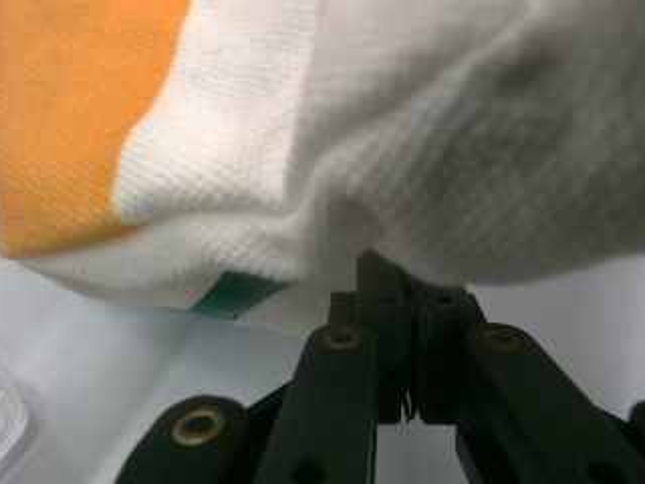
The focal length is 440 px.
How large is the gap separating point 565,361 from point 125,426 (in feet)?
0.371

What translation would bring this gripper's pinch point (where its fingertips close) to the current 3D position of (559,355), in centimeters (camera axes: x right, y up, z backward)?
(4.5, -2.4, -0.2)

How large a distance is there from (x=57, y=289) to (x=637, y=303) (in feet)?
0.542

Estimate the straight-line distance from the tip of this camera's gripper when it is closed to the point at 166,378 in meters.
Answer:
0.065

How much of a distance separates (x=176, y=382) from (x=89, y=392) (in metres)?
0.021

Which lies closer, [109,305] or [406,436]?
[406,436]

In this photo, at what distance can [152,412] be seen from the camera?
0.109 m

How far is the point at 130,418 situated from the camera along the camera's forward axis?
0.109 m

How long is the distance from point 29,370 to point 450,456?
0.107 m

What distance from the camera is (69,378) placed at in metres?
0.114

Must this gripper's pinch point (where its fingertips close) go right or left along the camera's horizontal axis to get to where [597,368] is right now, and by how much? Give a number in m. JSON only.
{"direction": "right", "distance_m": 0.055}

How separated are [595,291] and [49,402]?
5.88 inches

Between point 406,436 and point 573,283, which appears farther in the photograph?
point 573,283

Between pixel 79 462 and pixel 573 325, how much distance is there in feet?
0.426

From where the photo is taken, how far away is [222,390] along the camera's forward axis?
4.40 inches

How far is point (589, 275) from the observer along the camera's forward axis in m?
0.124

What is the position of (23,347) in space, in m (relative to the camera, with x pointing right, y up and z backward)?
(-0.078, -0.028, -0.119)

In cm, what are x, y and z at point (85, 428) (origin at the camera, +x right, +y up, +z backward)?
(-5.6, -4.5, -10.8)

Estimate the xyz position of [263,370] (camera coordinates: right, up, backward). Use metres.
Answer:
(-0.015, -0.032, -0.111)

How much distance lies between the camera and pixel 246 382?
0.113 m

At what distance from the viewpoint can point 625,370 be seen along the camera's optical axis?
11.0 cm

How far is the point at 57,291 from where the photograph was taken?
4.97 inches

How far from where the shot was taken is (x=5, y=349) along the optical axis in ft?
0.388
